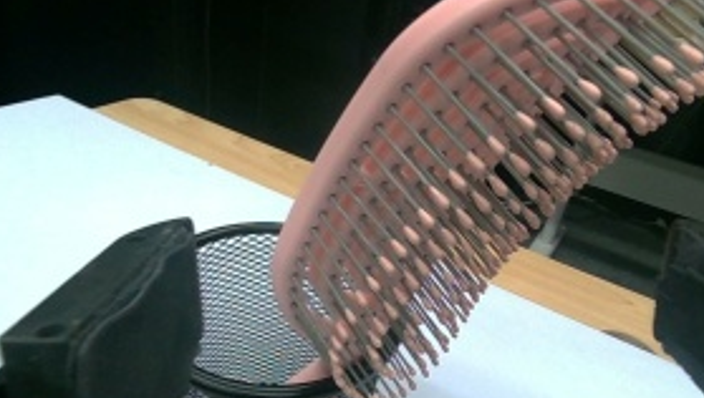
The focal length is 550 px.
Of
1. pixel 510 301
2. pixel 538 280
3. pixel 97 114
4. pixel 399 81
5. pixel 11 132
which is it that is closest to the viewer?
pixel 399 81

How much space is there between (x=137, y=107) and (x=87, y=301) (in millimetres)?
579

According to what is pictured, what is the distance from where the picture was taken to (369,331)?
4.91 inches

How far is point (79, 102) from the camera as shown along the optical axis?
1305 mm

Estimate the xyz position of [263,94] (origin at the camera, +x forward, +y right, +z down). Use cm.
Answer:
(154.7, -24.2, -29.1)

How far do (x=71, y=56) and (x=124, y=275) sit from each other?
4.460 ft

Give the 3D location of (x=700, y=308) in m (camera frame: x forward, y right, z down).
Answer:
(0.077, 0.051, 0.016)

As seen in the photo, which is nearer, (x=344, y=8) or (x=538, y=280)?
(x=538, y=280)

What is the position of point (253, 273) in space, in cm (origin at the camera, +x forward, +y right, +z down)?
(21.5, -3.8, 2.9)

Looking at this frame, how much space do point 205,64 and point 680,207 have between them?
135.2 cm

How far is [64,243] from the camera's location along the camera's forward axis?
0.35 meters

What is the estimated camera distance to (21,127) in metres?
0.48

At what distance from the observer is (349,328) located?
12.6 cm

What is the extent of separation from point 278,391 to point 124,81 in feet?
4.54

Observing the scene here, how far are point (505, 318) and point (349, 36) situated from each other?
1318mm

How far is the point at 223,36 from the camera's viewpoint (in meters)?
1.40

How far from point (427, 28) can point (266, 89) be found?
1491 mm

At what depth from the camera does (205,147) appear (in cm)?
54.1

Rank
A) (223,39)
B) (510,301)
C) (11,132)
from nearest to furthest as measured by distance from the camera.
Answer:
(510,301) → (11,132) → (223,39)

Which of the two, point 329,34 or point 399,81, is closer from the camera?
point 399,81

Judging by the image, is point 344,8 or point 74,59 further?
point 344,8

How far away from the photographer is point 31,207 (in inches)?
15.03

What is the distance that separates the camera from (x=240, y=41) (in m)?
1.44
